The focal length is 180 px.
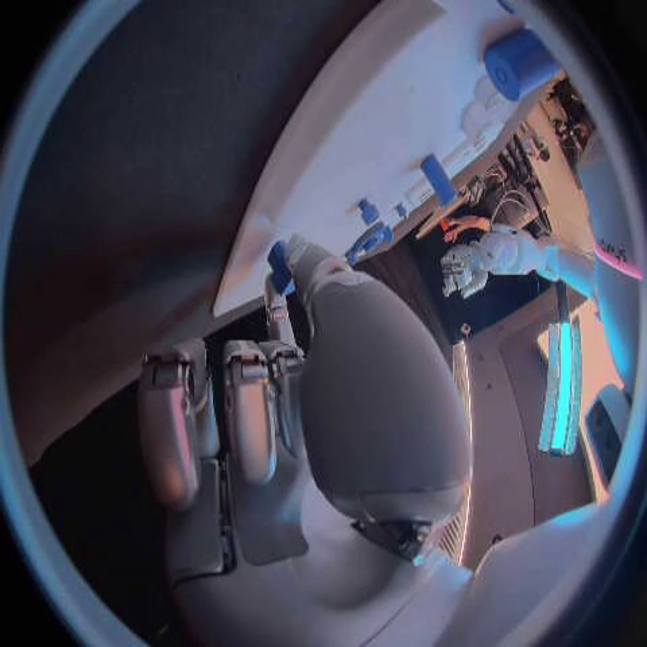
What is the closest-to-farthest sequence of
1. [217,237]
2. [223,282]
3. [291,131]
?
[291,131]
[217,237]
[223,282]

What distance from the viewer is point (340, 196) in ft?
0.338

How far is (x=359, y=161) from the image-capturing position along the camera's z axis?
0.264 ft

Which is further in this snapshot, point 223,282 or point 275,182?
point 223,282

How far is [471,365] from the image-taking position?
1.838m

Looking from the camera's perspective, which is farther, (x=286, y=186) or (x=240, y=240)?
(x=240, y=240)

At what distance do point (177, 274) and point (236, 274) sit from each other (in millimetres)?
46

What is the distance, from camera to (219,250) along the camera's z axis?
10.4 centimetres

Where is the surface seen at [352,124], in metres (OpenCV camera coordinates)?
(0.014, -0.065, 0.056)

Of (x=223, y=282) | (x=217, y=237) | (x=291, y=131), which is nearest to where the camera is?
(x=291, y=131)

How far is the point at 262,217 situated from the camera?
0.095 m

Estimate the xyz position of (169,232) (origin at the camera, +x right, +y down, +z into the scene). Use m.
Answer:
(-0.073, -0.036, 0.066)

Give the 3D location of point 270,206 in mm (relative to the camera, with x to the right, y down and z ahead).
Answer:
(-25, -47, 83)

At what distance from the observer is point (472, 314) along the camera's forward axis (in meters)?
2.167

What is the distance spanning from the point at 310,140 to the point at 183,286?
0.359ft

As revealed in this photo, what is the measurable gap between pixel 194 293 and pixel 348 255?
0.242m

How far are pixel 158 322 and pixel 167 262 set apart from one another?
0.206 ft

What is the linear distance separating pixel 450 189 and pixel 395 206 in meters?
0.143

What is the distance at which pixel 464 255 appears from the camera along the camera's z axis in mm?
370

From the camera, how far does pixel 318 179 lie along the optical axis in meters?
0.079

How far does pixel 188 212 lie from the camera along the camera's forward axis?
0.066 meters

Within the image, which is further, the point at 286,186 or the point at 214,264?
the point at 214,264

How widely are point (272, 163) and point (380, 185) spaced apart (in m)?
0.089
